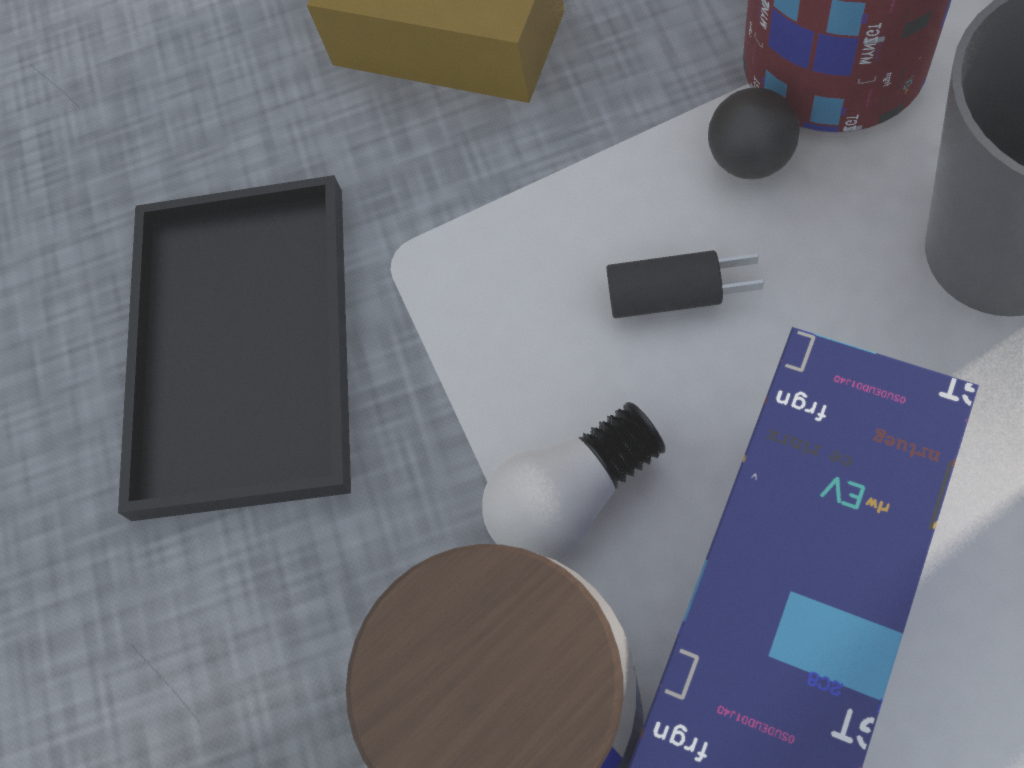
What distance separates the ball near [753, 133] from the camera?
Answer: 47.5 cm
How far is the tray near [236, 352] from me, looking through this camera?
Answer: 50.5 cm
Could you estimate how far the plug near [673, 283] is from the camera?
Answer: 46.9 cm
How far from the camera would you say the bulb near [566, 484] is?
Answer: 42.1 cm
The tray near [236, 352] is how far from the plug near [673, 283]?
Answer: 19.9 cm
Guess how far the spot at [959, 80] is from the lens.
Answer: 38.0 cm
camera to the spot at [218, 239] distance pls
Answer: 53.1 cm
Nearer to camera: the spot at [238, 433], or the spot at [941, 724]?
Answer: The spot at [941, 724]
